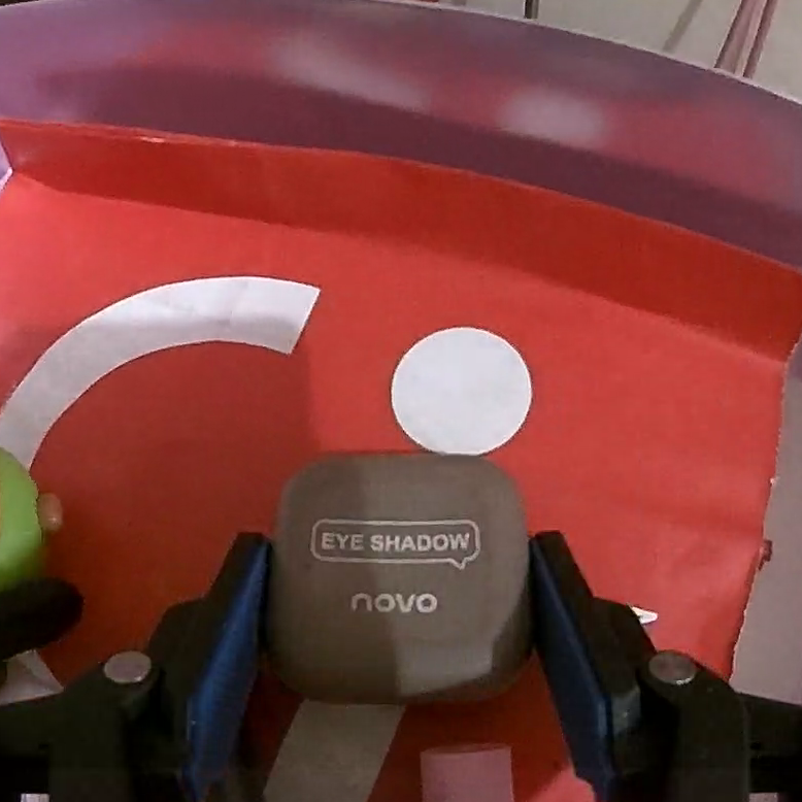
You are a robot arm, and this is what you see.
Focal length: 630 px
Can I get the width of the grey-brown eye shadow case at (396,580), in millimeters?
The grey-brown eye shadow case at (396,580): about 46 mm.

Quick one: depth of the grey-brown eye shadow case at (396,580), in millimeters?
107 mm, roughly.

